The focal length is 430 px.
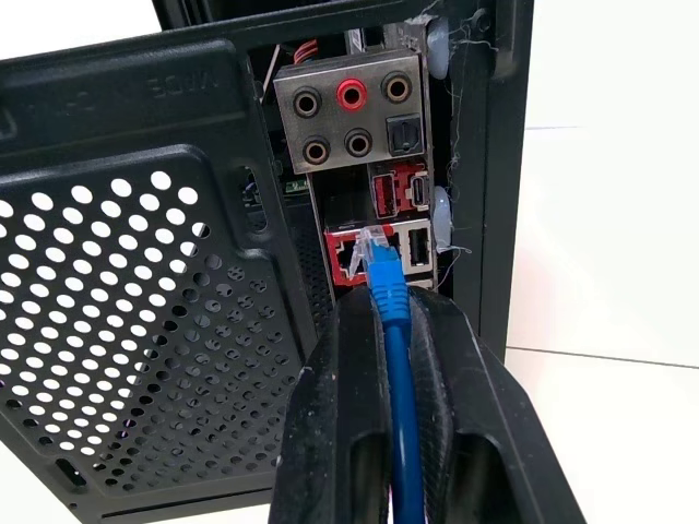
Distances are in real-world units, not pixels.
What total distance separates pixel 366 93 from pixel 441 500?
8.5cm

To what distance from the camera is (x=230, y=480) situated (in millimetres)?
184

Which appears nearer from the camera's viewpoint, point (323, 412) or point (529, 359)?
point (323, 412)

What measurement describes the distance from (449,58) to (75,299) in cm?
12.1

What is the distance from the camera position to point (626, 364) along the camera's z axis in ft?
0.735

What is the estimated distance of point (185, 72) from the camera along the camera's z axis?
96mm

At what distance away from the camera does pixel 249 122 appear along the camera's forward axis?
103 millimetres

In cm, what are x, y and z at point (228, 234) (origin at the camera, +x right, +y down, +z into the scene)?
(-3.2, -0.8, 11.9)

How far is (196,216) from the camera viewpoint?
115mm

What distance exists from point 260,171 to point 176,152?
0.068 ft

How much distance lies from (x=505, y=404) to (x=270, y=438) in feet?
0.425

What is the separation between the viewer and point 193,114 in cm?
10.1

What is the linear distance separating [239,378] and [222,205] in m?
0.067

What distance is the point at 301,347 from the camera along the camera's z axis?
14.5 cm

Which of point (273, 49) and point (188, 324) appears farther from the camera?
point (188, 324)

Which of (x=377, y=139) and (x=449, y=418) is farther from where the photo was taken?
(x=377, y=139)

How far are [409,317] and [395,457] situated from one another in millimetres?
27

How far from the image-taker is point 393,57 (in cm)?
10.0

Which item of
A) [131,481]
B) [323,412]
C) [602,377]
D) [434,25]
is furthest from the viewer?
[602,377]

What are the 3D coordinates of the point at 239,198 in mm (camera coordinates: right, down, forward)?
(-27, -17, 114)

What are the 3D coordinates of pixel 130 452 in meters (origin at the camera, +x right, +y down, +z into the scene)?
(-0.081, 0.073, 0.163)

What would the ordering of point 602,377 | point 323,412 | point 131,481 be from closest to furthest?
point 323,412 < point 131,481 < point 602,377

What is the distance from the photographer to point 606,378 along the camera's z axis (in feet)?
0.719
